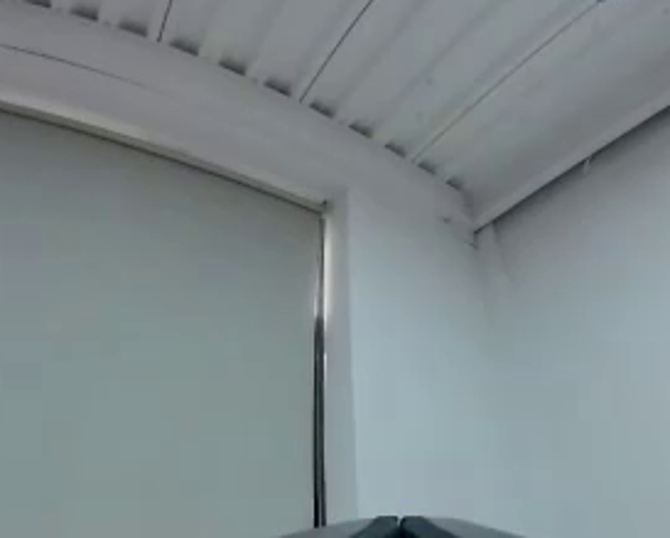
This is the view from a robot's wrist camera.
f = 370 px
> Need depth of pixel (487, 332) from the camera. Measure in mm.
Approx. 1979mm
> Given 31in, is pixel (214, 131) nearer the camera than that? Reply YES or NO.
NO
